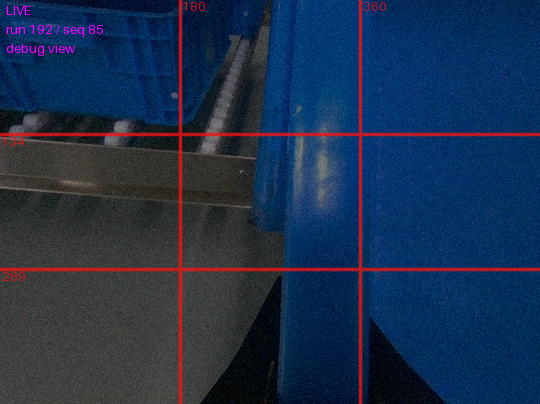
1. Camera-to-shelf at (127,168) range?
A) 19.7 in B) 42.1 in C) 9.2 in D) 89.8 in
A)
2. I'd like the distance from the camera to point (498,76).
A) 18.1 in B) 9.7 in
B)
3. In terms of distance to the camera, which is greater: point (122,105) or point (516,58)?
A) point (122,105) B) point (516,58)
A)
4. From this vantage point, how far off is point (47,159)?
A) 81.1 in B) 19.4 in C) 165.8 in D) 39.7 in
B)
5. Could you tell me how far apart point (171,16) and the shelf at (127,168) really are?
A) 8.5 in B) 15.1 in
A)
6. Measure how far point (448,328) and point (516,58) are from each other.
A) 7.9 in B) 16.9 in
A)
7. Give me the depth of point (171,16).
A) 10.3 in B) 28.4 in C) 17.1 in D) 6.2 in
C)
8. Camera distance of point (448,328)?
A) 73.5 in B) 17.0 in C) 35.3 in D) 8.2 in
D)
